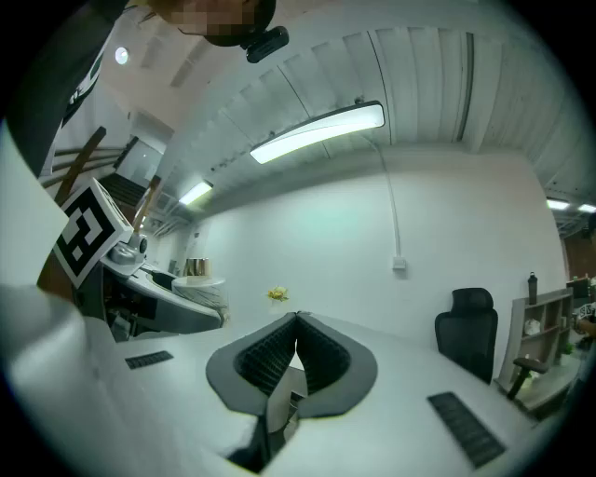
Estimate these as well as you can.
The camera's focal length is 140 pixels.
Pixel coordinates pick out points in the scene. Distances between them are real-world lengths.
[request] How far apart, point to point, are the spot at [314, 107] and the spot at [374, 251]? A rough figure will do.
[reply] The distance is about 134 cm.
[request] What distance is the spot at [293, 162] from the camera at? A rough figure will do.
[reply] It's about 169 cm away.
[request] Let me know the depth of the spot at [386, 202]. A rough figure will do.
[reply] 105 cm, roughly.
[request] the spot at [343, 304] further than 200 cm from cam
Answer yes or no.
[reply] No
